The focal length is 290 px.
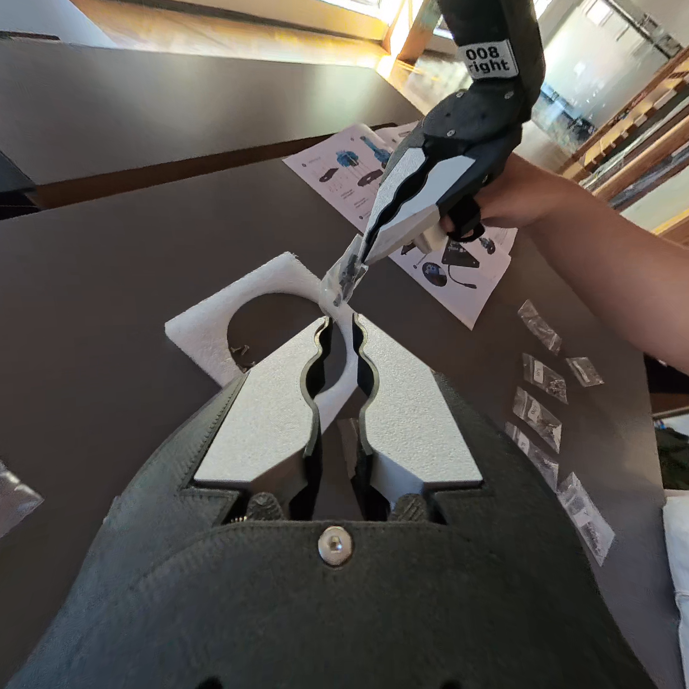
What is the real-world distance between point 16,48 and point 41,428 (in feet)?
1.077

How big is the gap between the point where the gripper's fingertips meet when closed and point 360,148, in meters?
0.334

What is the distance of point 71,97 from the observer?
0.239 metres

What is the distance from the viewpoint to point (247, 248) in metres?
0.244

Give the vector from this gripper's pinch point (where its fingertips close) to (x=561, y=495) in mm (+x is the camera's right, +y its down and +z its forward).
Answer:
(195, 150, 106)

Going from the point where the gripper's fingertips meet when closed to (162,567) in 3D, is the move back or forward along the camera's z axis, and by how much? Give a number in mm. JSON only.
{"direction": "back", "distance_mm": 105}

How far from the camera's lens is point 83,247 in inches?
7.32

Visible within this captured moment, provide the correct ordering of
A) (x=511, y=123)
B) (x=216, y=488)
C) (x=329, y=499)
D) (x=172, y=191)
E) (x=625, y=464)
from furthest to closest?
(x=625, y=464) > (x=172, y=191) > (x=511, y=123) > (x=329, y=499) > (x=216, y=488)

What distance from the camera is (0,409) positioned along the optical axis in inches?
5.32

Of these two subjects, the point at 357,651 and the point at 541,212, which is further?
the point at 541,212

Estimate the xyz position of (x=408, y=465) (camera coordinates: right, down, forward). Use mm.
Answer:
(15, 28, 67)

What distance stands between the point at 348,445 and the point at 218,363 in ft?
0.331

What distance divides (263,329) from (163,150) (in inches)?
7.59

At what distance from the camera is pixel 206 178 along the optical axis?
0.858 ft

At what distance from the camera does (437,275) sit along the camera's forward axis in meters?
0.343

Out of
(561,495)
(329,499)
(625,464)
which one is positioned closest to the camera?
(329,499)

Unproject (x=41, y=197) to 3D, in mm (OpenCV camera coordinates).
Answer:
(-207, -100, 197)

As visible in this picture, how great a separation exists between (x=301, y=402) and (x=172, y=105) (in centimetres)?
36.4

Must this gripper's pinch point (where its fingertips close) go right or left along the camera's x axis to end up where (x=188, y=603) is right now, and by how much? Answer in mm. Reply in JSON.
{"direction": "left", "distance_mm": 23}

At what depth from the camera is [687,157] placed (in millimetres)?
3886

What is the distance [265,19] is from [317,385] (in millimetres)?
4704

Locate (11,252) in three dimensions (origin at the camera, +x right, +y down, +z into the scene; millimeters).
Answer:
(-193, -54, 168)

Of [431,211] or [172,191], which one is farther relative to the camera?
[172,191]

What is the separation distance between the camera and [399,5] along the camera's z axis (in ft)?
14.390

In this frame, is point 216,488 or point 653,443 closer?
point 216,488

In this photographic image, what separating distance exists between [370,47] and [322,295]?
20.821 feet

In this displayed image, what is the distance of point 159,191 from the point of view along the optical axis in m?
0.232
